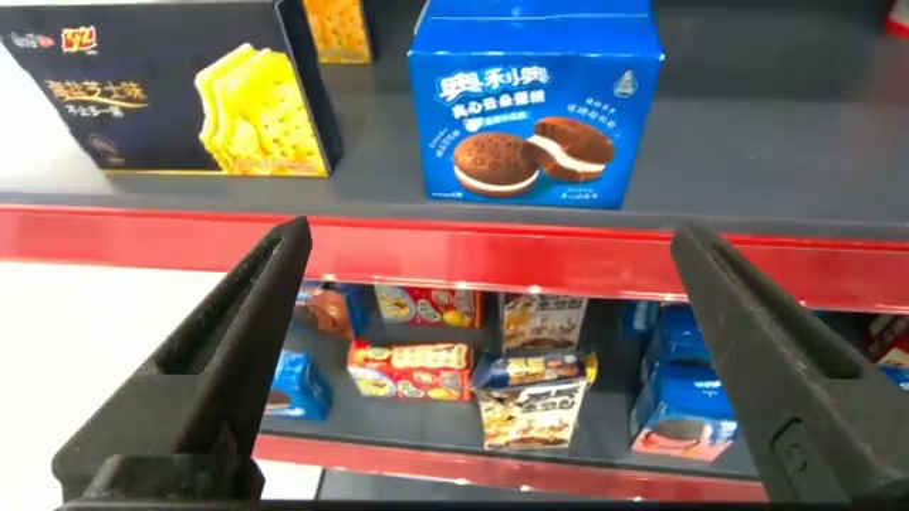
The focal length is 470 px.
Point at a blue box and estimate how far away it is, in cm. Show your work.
Position in the image: (534, 70)
Edges: (415, 104), (649, 104)
Span in pixels = 649 - 415 = 234 px
Physical span ≈ 10.9 cm
Depth = focal length * physical span / span in pixels = 470 * 10.9 / 234 = 21.9 cm
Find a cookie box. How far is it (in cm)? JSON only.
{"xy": [421, 371], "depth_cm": 57.4}
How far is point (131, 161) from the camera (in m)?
0.298
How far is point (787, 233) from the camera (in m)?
0.250
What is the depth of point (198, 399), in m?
0.073
